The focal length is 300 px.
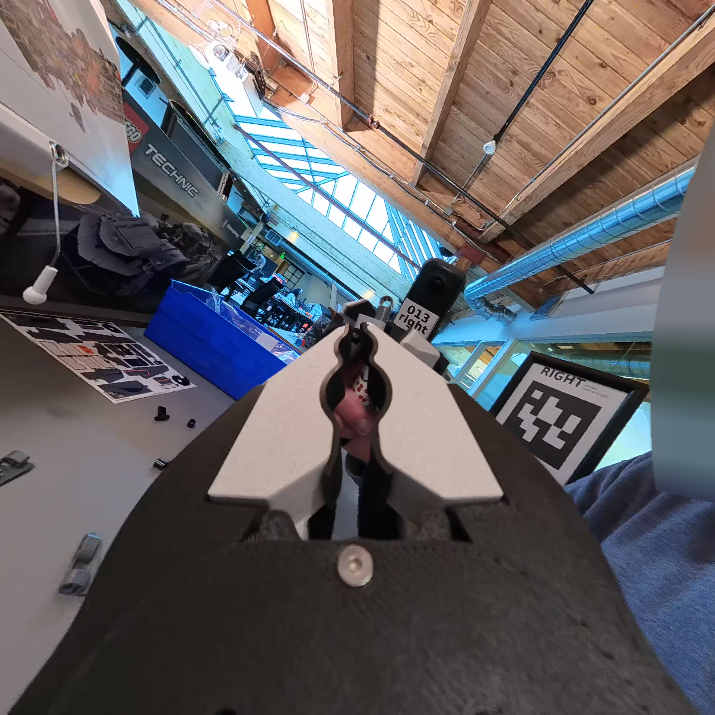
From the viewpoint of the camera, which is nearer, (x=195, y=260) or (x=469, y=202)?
(x=195, y=260)

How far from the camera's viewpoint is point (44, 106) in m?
0.191

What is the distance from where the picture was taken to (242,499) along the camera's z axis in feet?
0.207

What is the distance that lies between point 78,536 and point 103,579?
0.640 feet

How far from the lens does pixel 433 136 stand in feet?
10.644

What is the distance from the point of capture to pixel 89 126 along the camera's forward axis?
23.5 cm

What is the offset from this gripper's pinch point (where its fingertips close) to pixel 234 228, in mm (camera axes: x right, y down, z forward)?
(-265, -260, 491)

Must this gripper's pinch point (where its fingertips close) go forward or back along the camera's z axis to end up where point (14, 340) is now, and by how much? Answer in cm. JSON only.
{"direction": "forward", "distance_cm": 13.7}

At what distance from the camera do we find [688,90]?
6.100ft

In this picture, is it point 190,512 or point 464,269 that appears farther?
point 464,269

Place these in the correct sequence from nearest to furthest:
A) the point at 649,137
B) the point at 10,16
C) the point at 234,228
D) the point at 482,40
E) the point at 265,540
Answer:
the point at 265,540 < the point at 10,16 < the point at 234,228 < the point at 649,137 < the point at 482,40

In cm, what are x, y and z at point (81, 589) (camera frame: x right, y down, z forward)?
(-14.6, 12.3, 15.9)

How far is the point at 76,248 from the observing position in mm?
372

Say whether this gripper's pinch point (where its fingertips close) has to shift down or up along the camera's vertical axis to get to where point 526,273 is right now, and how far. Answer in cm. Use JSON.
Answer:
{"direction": "up", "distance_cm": 85.2}

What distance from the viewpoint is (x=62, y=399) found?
0.864 ft

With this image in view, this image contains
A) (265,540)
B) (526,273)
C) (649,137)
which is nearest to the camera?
(265,540)

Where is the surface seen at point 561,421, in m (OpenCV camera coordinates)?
(0.427, 0.134, 0.627)

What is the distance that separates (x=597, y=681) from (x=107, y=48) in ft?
1.565

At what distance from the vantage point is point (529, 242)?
336.6 cm

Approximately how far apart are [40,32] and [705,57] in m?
2.731

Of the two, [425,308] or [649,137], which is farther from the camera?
[649,137]

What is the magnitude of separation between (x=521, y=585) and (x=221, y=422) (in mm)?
74

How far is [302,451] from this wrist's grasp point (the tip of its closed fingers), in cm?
8.8

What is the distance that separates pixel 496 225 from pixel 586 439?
3.874 metres

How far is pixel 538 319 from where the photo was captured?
4.045 m

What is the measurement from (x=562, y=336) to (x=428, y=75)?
2.995 meters

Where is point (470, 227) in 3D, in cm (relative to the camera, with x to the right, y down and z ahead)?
(159.4, -183.6, 424.5)
